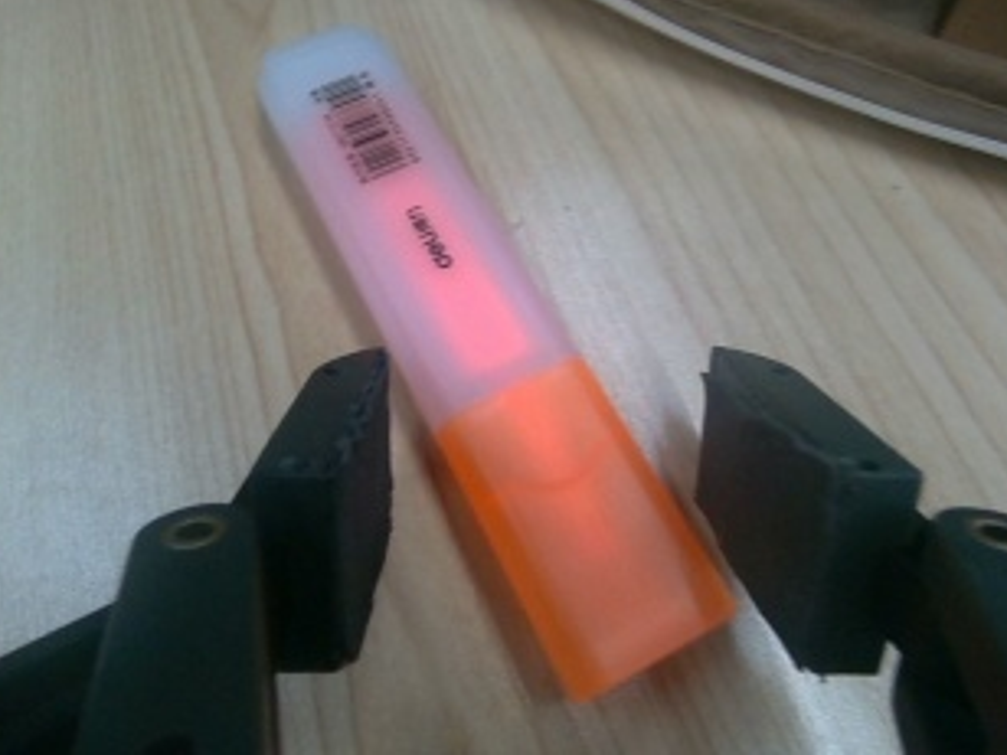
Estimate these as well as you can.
- Judging by the image, how wide do you think the orange highlighter is?
- ~25 mm
- So how far away from us is the orange highlighter in this picture?
- ~107 mm
